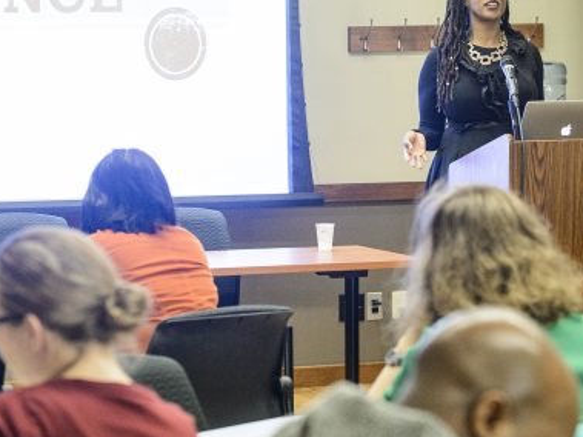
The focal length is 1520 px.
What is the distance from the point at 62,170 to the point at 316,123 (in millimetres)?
1308

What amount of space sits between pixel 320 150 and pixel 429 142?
177 cm

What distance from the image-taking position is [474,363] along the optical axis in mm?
1242

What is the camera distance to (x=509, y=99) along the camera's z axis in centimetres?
532

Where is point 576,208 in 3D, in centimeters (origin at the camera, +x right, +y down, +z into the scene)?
(94, -3, 506)

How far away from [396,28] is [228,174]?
3.84 feet

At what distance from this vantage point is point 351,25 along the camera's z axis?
296 inches

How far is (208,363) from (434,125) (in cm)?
187

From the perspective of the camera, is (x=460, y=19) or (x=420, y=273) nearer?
(x=420, y=273)

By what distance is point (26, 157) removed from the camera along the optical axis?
22.9 ft

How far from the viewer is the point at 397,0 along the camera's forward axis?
7.57 metres

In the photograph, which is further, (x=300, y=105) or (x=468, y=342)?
(x=300, y=105)

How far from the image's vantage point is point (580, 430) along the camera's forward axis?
2.55m

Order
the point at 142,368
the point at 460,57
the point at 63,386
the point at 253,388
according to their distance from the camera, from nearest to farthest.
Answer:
1. the point at 63,386
2. the point at 142,368
3. the point at 253,388
4. the point at 460,57

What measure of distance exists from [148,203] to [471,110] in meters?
1.52

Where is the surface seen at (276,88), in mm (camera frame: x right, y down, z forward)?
(-73, -618, 7232)

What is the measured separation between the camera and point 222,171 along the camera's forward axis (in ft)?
23.5

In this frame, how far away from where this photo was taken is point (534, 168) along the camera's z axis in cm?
496

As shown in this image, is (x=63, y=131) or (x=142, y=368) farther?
(x=63, y=131)

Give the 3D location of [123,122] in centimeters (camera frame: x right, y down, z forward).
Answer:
(-78, -45, 707)

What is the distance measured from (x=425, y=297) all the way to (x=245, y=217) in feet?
15.7

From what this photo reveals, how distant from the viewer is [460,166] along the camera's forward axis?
553cm

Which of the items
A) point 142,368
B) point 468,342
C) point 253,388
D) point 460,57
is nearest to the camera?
point 468,342
